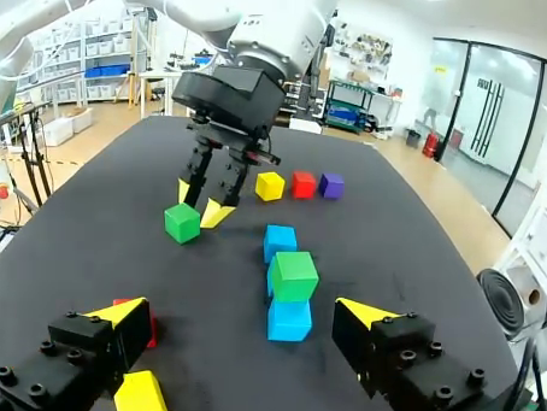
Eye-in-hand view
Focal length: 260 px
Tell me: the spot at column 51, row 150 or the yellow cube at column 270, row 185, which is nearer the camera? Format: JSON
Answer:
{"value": "yellow cube at column 270, row 185"}
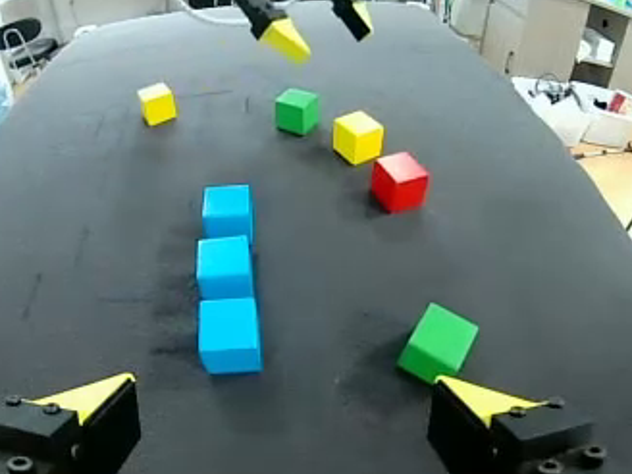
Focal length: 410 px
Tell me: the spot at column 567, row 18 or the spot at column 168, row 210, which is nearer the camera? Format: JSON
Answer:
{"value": "spot at column 168, row 210"}
